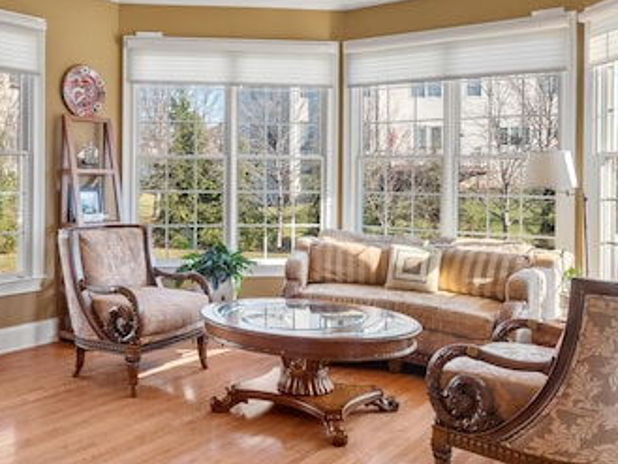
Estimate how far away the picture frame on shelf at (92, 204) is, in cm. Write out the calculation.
Edge pixels: (88, 186), (95, 222)
True size ≈ 29.7 cm
Apparent size = sqrt((95 - 88)^2 + (222 - 186)^2) = 37 px
Focal length ≈ 710 px
Distance = focal length * true size / apparent size = 710 * 29.7 / 37 = 569.9 cm
